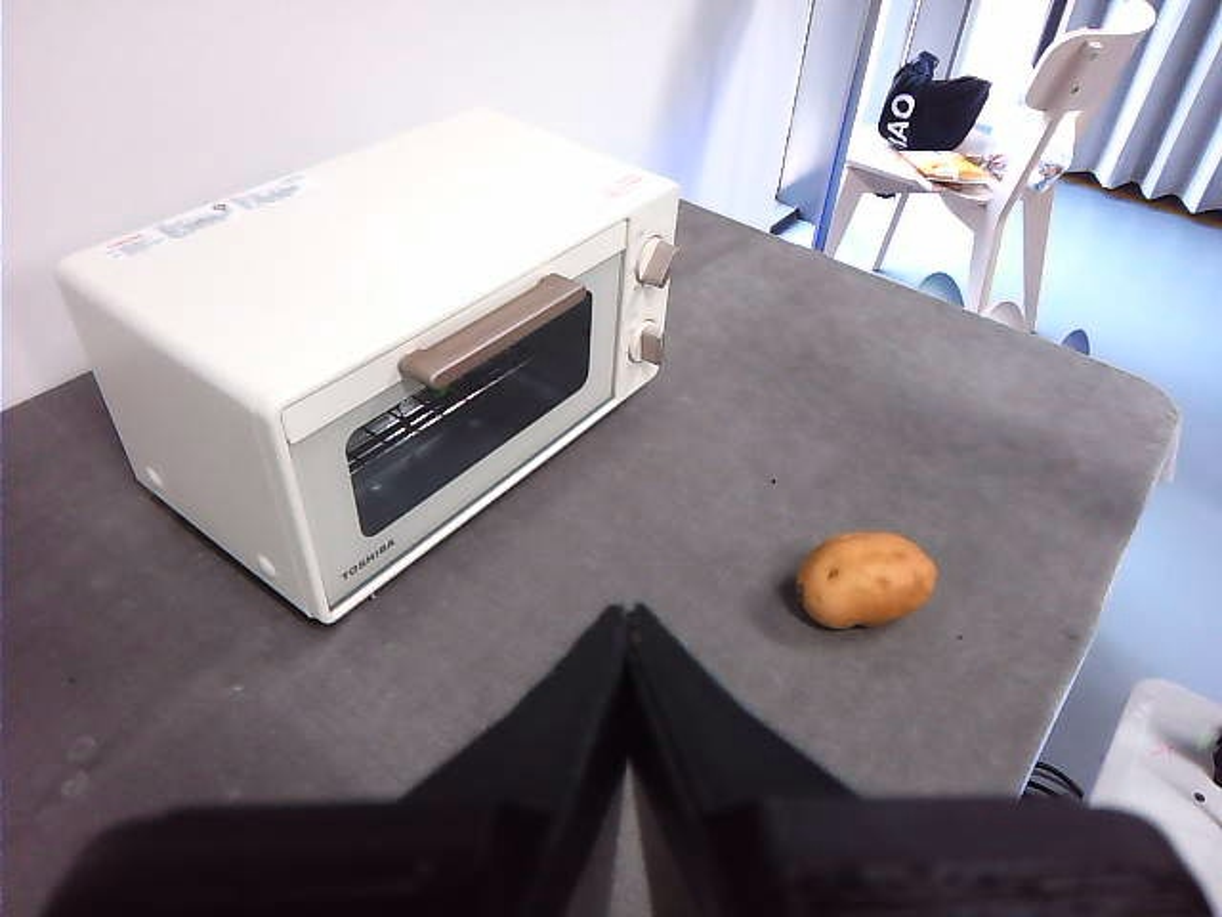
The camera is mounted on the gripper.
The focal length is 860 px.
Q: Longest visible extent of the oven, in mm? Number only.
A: 408
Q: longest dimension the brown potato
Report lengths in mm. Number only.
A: 96
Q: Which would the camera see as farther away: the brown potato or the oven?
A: brown potato
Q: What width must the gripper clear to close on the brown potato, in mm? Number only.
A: 62
